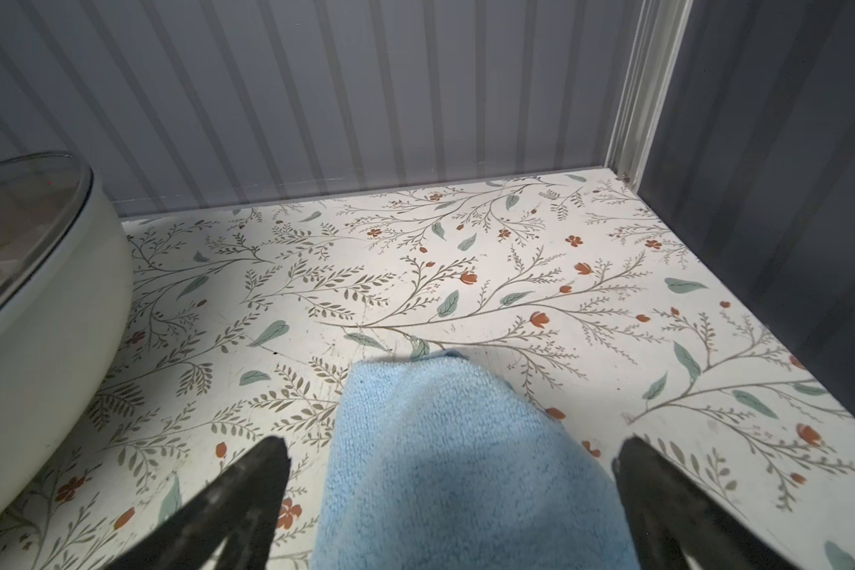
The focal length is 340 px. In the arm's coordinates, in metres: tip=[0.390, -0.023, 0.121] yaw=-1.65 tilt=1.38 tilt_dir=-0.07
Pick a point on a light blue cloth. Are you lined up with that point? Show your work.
Light blue cloth: pixel (462, 481)
Spot straight below the gripper: (463, 527)
Gap right in the picture ≈ 0.000 m
Gap up in the picture ≈ 0.015 m
Picture right, in the arm's axes = (cos(yaw), sin(yaw)) = (cos(-1.65), sin(-1.65)) = (-0.079, -0.997)
Picture up, in the arm's axes = (-sin(yaw), cos(yaw)) = (0.997, -0.079)
Move = gap right · picture right + gap up · picture up = 0.000 · (-0.079, -0.997) + 0.015 · (0.997, -0.079) = (0.015, -0.001) m
Target = tip + move = (0.390, -0.023) + (0.015, -0.001) = (0.405, -0.024) m
Distance to move = √(0.015² + (-0.001)²) = 0.015 m
Lined up (within 0.02 m)? 0.015 < 0.02, so yes
